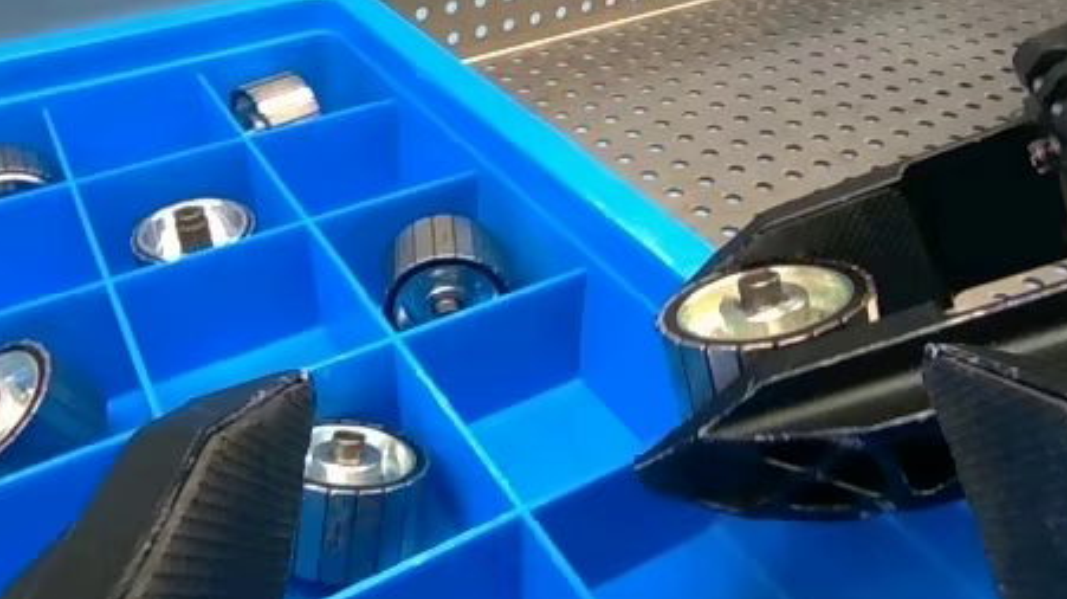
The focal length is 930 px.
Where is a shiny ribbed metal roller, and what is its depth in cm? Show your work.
Pixel: (732, 316)
Edges: (671, 358), (852, 266)
Span in pixels = √((852 - 671)² + (358 - 266)²) = 203 px
Real span ≈ 3.3 cm
Distance = focal length · real span / span in pixels = 930 · 3.3 / 203 = 15.1 cm
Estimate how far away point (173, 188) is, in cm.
26.7
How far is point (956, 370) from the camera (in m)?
0.097
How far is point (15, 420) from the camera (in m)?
0.193
